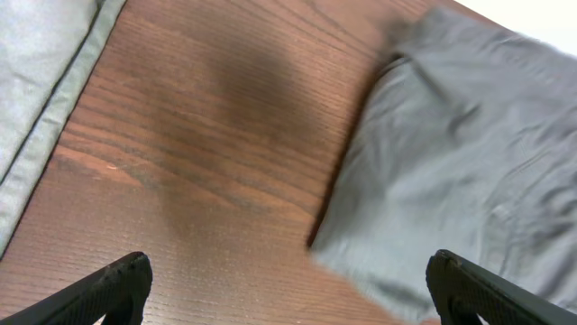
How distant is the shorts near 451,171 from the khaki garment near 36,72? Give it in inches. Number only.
15.1
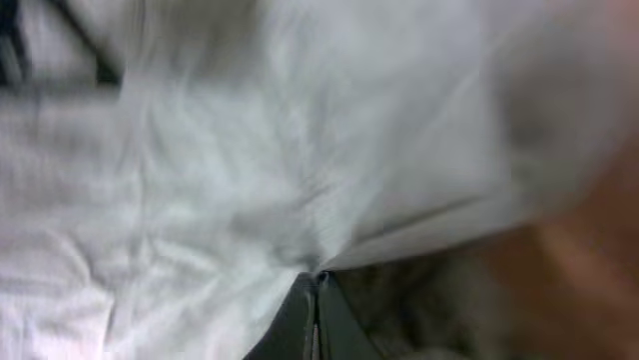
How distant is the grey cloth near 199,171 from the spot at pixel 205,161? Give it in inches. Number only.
0.3
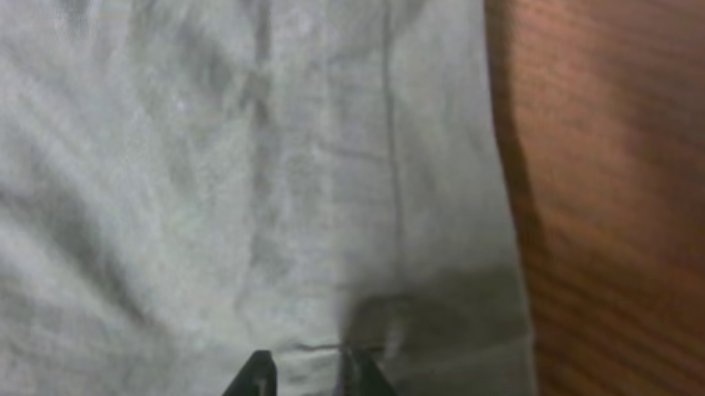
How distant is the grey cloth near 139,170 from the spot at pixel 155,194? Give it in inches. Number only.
0.4
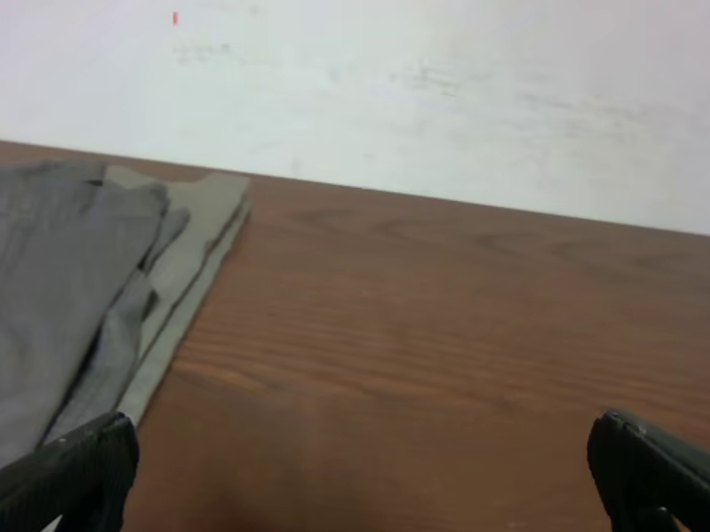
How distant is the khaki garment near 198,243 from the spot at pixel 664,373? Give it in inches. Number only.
16.1
